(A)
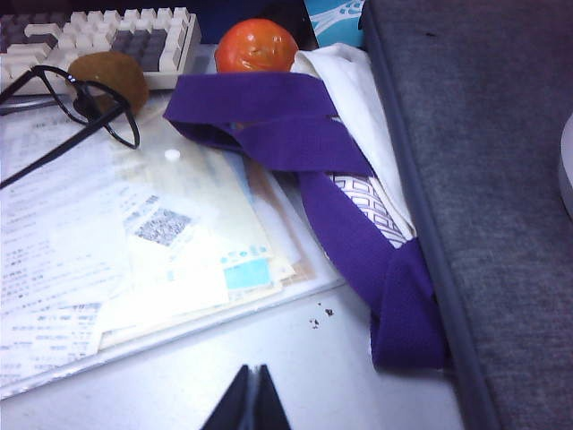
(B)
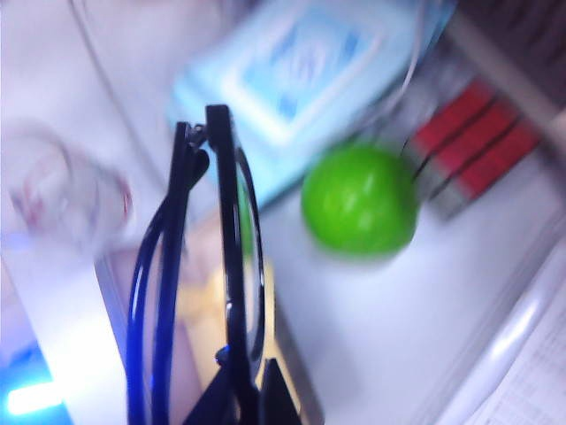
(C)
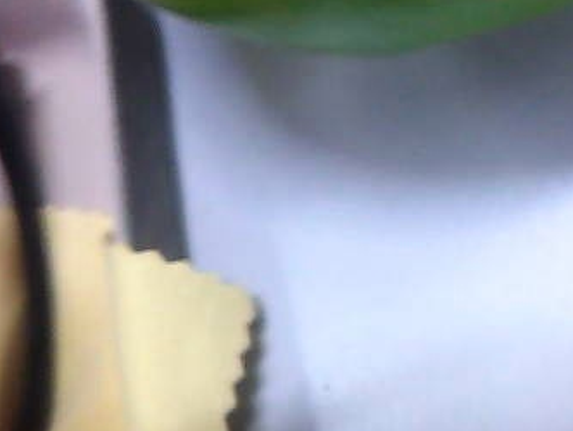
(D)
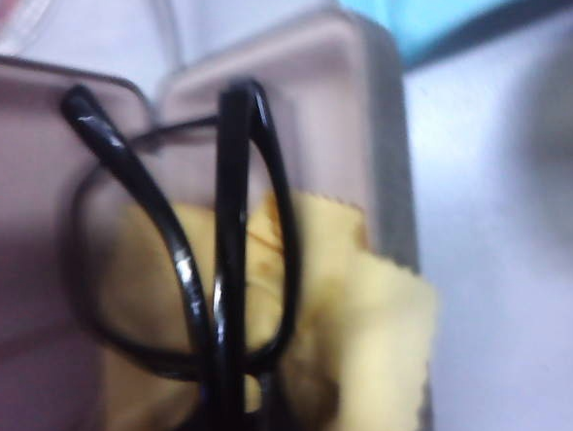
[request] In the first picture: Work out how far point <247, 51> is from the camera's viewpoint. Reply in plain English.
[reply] 358 millimeters.
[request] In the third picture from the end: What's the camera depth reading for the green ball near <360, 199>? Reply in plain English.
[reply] Its depth is about 238 millimeters.
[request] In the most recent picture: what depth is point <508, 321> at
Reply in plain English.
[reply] It's about 119 millimeters away.
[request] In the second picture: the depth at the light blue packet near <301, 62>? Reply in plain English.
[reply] I'd estimate 300 millimeters.
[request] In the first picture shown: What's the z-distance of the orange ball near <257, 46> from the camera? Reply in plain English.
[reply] Close to 358 millimeters.
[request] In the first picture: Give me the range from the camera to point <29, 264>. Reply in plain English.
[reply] About 253 millimeters.
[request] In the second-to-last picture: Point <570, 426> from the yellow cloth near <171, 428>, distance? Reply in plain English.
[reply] About 47 millimeters apart.
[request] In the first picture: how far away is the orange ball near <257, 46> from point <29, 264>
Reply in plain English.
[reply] I get 245 millimeters.
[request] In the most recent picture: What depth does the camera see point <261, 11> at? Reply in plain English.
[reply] Depth: 120 millimeters.
